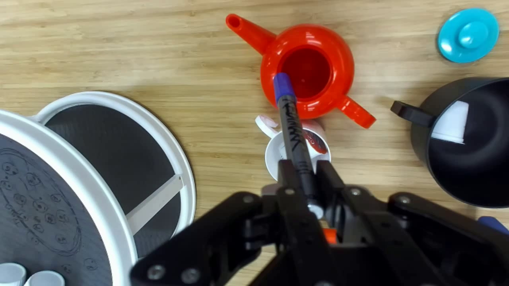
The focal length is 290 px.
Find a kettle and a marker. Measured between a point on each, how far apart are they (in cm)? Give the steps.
Kettle: at (339, 76), depth ≈ 28.7 cm
Marker: at (293, 127), depth ≈ 19.2 cm
Offset in the image plane ≈ 8.1 cm
Depth offset = 28.7 - 19.2 = 9.5 cm
Straight-line distance = sqrt(offset in the image plane^2 + depth offset^2) = sqrt(8.1^2 + 9.5^2) = 12.5 cm
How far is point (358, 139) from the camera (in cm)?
38.8
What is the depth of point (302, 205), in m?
0.115
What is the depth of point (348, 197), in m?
0.123
